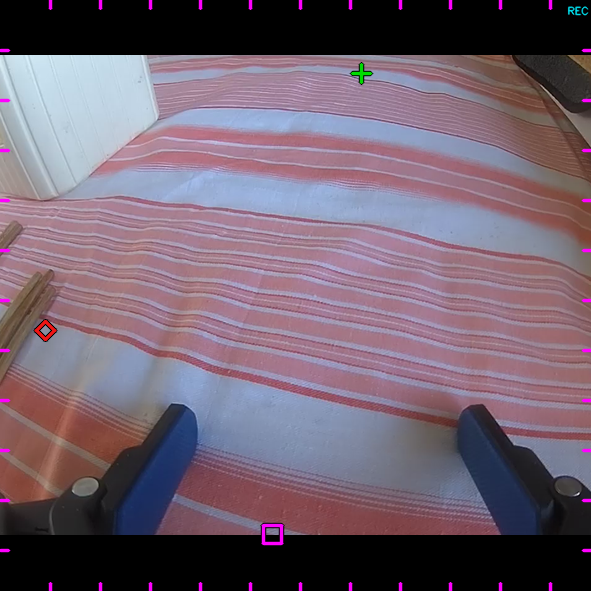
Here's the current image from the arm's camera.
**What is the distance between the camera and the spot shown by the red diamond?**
14.3 centimeters

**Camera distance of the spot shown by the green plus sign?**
29.2 centimeters

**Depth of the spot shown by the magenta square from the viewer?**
9.2 centimeters

